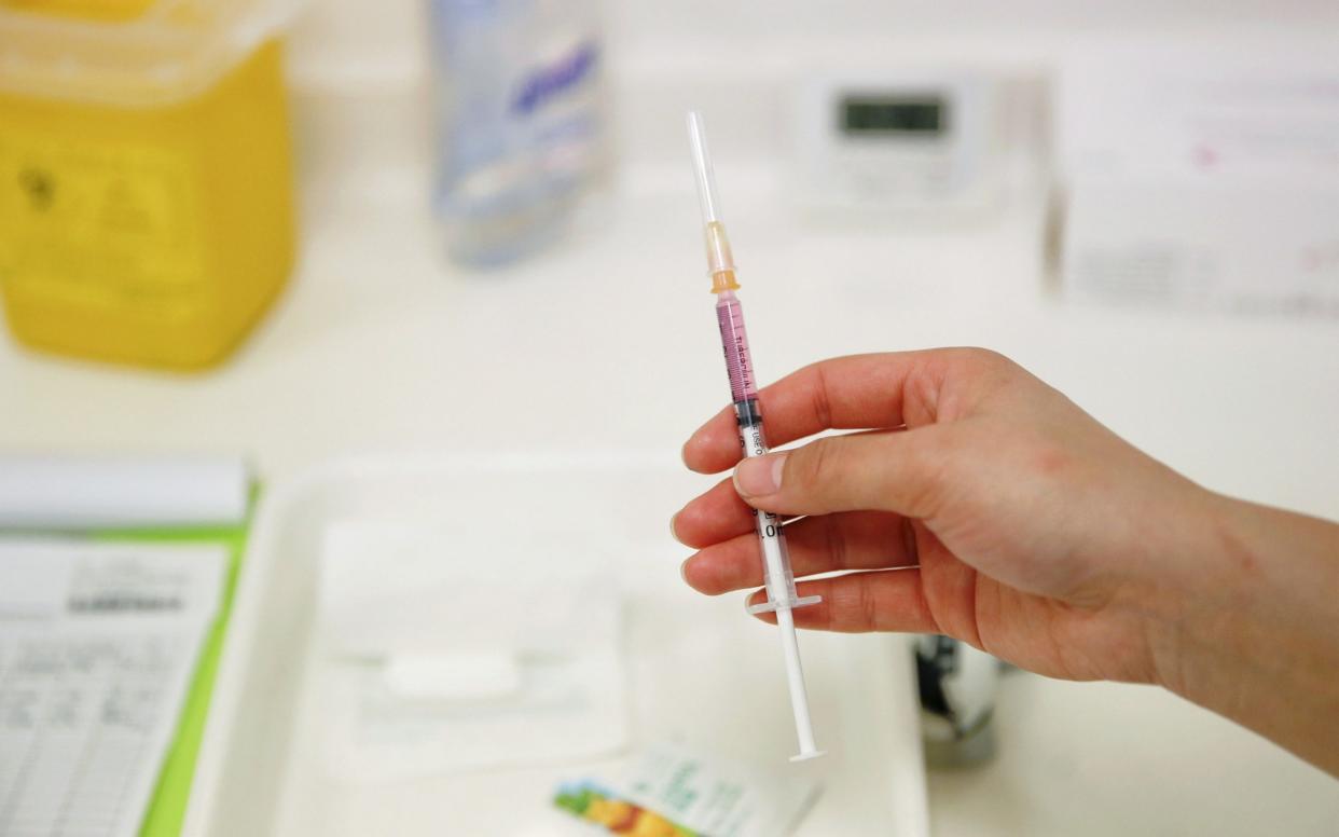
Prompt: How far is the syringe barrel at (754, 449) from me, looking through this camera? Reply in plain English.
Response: The estimated depth of the syringe barrel at (754, 449) from the camera is 54.8 cm.

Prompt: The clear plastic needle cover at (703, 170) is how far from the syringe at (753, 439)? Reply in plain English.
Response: Measured point to point, the syringe at (753, 439) and the clear plastic needle cover at (703, 170) are 7.4 cm apart.

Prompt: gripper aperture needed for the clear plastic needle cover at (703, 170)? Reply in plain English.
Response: The width across the clear plastic needle cover at (703, 170) works out to 0.5 cm.

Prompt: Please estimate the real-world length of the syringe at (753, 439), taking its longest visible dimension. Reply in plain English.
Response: At full length, the syringe at (753, 439) measures close to 16.9 cm.

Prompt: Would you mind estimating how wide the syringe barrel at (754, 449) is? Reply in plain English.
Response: The width of the syringe barrel at (754, 449) is 0.6 cm.

